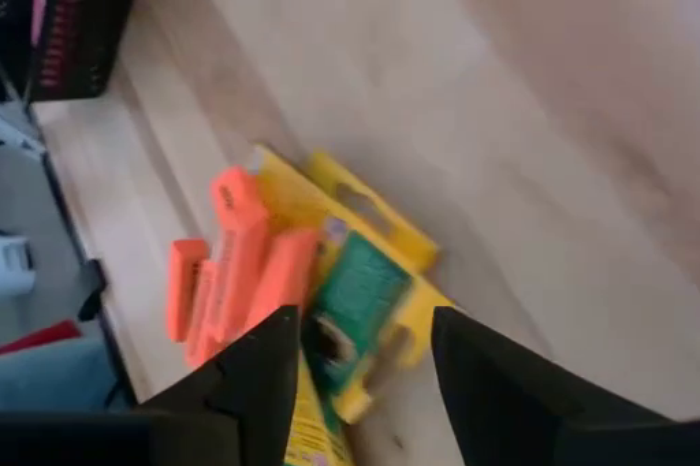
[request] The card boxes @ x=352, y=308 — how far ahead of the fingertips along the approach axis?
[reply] 5.7 cm ahead.
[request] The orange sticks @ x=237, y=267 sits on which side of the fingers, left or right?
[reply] I'd say left.
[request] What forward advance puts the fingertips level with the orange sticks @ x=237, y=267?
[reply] 6.5 cm in the pointing direction.
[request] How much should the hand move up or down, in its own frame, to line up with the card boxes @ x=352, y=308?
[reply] It's 2.6 cm down in the gripper's frame.
